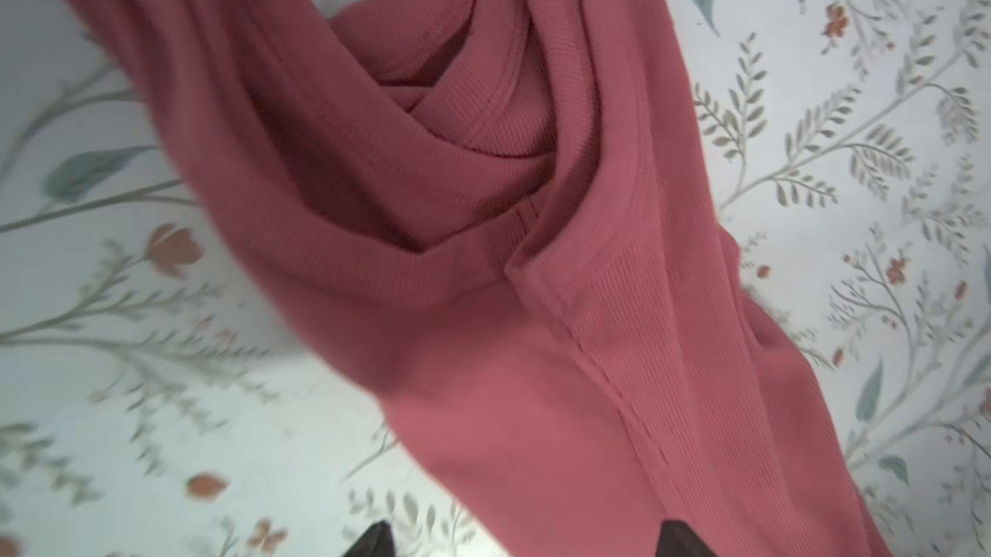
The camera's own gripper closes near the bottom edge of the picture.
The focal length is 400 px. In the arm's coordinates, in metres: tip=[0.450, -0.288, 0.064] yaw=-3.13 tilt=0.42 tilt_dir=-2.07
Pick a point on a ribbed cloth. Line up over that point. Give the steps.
Ribbed cloth: at (438, 158)
Going straight down, the gripper lands at: (500, 447)
Offset right in the image: about -0.021 m
Offset up in the image: about 0.095 m
Image right, in the arm's axes = (cos(yaw), sin(yaw)) = (cos(-3.13), sin(-3.13)) = (-1.000, -0.012)
Image up, in the arm's axes = (-sin(yaw), cos(yaw)) = (0.012, -1.000)
Move = offset right * image right + offset up * image up = -0.021 * (-1.000, -0.012) + 0.095 * (0.012, -1.000) = (0.022, -0.095) m
New position = tip + move = (0.450, -0.288) + (0.022, -0.095) = (0.472, -0.383) m
Distance to move = sqrt(0.022^2 + (-0.095)^2) = 0.098 m
Lined up already (within 0.02 m)? 0.098 >= 0.02, so no
